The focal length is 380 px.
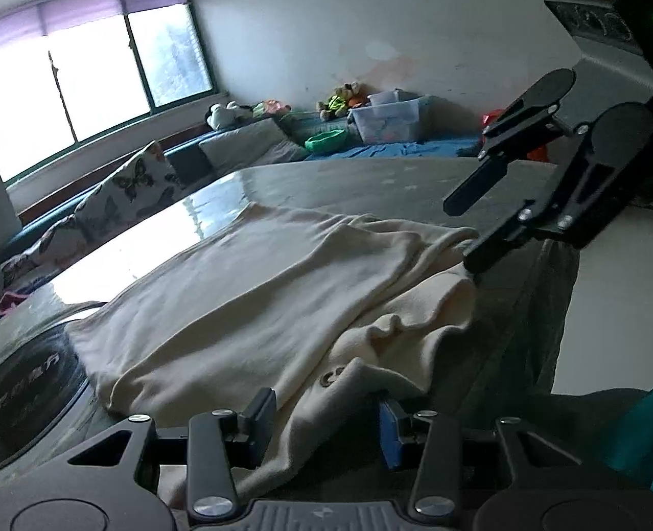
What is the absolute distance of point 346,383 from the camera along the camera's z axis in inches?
6.04

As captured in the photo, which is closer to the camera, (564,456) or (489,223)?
(564,456)

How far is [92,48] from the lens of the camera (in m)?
2.225

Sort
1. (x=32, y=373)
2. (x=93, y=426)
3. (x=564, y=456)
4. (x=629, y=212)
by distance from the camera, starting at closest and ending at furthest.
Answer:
(x=564, y=456) → (x=93, y=426) → (x=32, y=373) → (x=629, y=212)

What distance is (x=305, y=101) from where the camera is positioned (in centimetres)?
271.4

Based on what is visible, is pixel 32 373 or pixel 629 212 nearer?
pixel 32 373

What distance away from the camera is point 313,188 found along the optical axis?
0.548m

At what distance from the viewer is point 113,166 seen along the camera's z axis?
7.116 feet

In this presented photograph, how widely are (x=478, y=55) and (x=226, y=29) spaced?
2123mm

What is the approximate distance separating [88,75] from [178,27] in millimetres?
963

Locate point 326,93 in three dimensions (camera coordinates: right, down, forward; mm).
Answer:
(0, -1256, 2565)

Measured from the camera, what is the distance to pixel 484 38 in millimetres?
1691

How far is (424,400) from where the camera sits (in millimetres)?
168

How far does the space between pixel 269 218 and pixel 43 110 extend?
9.287 ft

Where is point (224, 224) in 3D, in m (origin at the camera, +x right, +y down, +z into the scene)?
(-0.139, -0.058, 0.506)

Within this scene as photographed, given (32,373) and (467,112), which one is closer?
(32,373)

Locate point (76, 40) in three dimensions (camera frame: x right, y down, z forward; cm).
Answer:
(-192.8, -184.6, 209.4)

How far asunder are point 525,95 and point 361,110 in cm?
209.2

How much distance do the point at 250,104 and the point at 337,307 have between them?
3253 mm

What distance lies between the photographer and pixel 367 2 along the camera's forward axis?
1.967 meters

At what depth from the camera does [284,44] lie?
8.251 ft

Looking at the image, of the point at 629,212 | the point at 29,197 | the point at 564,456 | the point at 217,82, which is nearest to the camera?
the point at 564,456

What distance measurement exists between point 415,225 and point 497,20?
79.75 inches
